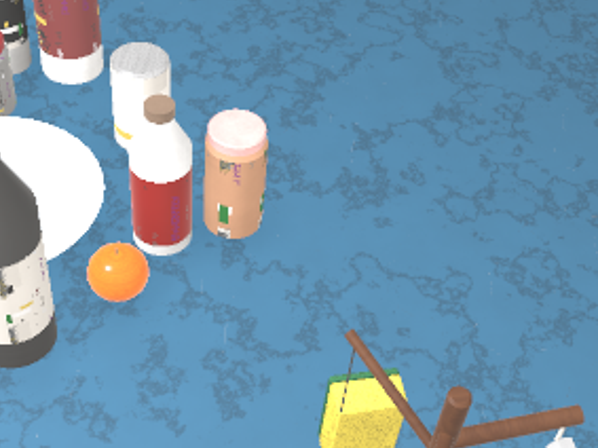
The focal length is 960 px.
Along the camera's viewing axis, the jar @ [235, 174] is 1.007m out.
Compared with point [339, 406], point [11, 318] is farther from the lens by 0.153m.
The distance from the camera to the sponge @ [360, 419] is 0.757m.
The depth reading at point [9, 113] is 1.187m.
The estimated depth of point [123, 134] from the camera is 1.150m.
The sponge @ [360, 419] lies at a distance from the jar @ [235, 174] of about 0.343m.
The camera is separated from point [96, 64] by 1.244m.
